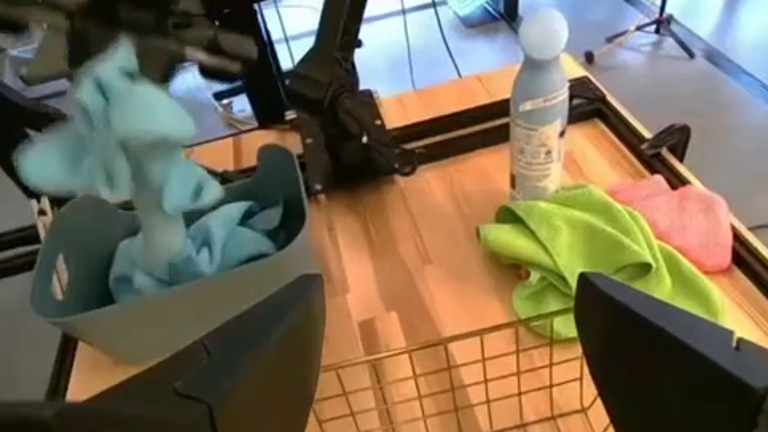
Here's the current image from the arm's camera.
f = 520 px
Q: what length is the pink cloth @ 687,214
I need it in cm.
A: Approximately 12 cm
Q: In this picture, how far from the camera is the green microfiber towel @ 569,235? I need it in cm.
A: Approximately 54 cm
Q: Of the two, the pink cloth @ 687,214 and the blue towel @ 105,155, which one is farther back?
A: The pink cloth
